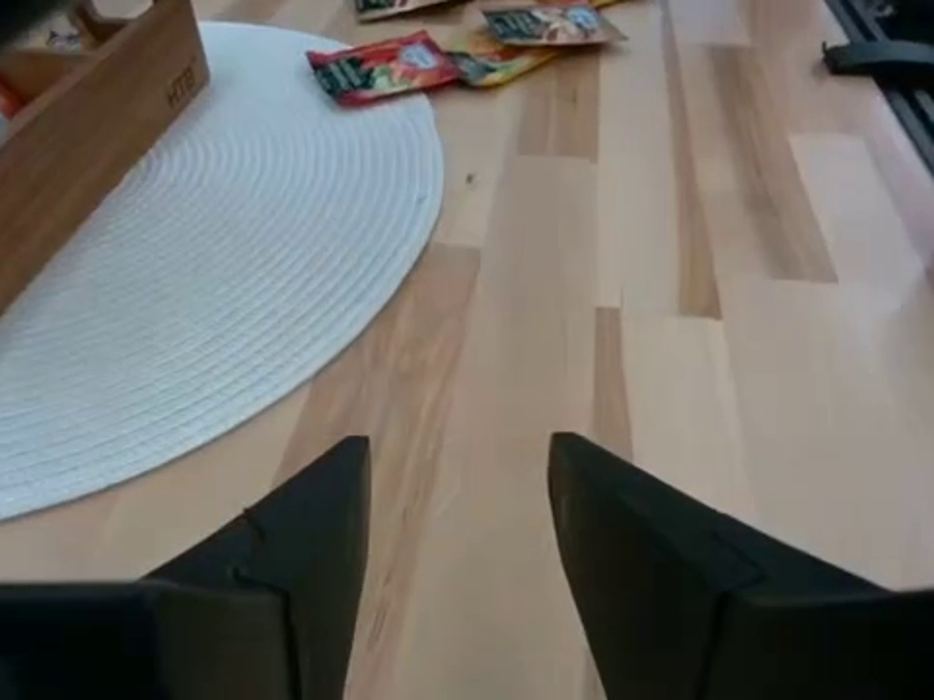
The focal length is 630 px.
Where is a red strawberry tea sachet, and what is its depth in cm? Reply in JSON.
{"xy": [374, 70], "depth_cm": 35.2}
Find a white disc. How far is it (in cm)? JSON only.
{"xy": [240, 255], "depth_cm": 26.6}
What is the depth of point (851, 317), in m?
0.24
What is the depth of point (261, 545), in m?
0.07
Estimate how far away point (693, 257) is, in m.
0.26
